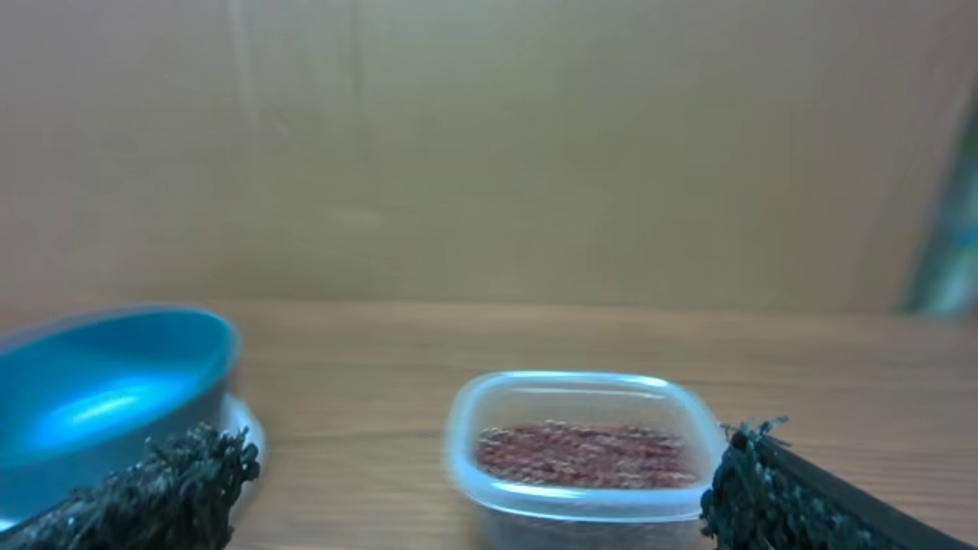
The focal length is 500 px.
<question>The blue scoop, left or right of the fingertips, and how much? Round it. Say it as you would aloud.</question>
<answer>Left twenty-nine centimetres</answer>
<question>Compute the depth of the blue scoop in camera coordinates. Round it. Say it as you would aloud.</question>
<answer>Thirty-eight centimetres</answer>
